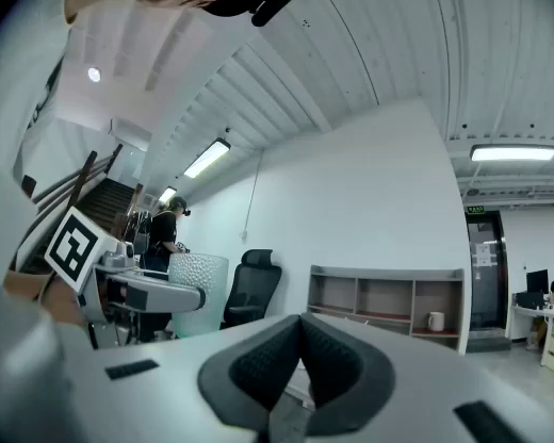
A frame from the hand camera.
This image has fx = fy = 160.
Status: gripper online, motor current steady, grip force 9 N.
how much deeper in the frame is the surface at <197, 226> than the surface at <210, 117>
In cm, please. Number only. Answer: 114
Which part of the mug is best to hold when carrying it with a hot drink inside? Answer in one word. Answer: Handle
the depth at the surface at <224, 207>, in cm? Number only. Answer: 238
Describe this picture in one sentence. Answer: A wide-angle view of an indoor workspace shows dark gripper fingers in front, a textured translucent cup, an office chair, a shelf unit, and a person standing near a staircase.
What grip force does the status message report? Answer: 9 N
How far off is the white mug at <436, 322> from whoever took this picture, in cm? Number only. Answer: 47
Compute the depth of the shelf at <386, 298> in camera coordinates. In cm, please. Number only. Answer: 73
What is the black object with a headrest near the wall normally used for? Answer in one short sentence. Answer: It is used for sitting on.
